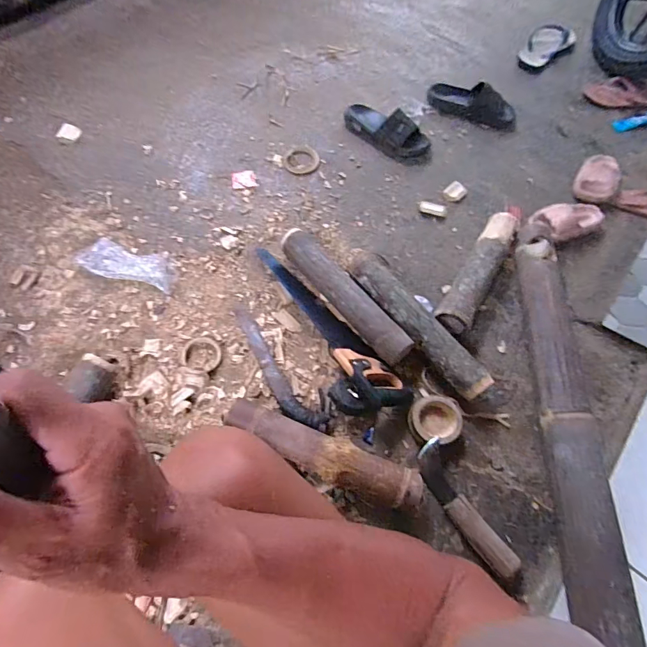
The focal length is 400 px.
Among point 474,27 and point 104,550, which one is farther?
point 474,27

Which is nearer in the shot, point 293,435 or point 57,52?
point 293,435

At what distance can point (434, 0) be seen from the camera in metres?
1.37

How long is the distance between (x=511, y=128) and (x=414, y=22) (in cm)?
55.2

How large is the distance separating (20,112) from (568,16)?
1.70 meters

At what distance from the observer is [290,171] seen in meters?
1.02

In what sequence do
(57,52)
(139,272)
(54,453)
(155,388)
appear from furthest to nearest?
1. (57,52)
2. (139,272)
3. (155,388)
4. (54,453)

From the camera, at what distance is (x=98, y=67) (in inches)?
48.28

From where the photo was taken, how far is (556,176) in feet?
3.39

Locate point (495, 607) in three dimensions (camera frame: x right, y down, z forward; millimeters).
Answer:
(111, 183, 258)

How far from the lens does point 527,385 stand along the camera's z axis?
789mm

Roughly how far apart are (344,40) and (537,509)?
137.2cm

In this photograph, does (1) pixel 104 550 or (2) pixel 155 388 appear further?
(2) pixel 155 388

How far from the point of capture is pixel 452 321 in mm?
810

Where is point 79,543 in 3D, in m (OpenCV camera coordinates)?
(-0.105, 0.095, 0.172)

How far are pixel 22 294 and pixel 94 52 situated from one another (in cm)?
91.3

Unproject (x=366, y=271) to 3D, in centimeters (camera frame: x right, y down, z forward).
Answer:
(8.9, -10.9, 83.8)

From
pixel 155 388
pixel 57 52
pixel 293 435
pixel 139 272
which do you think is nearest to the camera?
pixel 293 435

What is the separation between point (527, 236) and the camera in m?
0.90

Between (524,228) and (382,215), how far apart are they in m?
0.32

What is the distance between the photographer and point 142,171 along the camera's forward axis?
987 mm

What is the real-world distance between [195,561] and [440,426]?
0.59 metres

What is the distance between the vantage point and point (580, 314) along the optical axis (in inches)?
34.11
